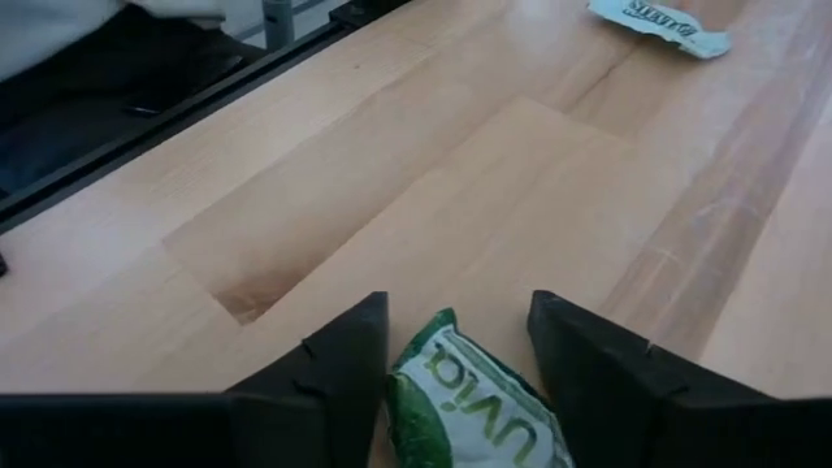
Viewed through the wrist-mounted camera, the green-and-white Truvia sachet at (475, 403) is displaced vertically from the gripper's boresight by 12 millimetres down.
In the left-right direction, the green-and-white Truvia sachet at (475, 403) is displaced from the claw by 2 millimetres right.
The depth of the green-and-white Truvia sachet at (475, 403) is 94 millimetres.
